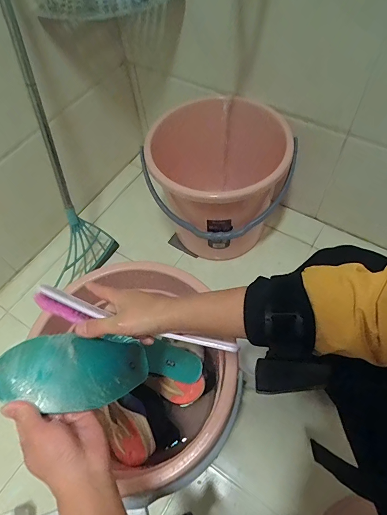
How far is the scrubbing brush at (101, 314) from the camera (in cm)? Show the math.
Edge pixels: (38, 292), (235, 352)
Real size across the view ≈ 23.9 cm
Size in pixels = √((235 - 38)² + (352 - 292)²) = 206 px
Focal length ≈ 340 px
Distance from the camera = focal length × real size / size in pixels = 340 × 23.9 / 206 = 39.4 cm
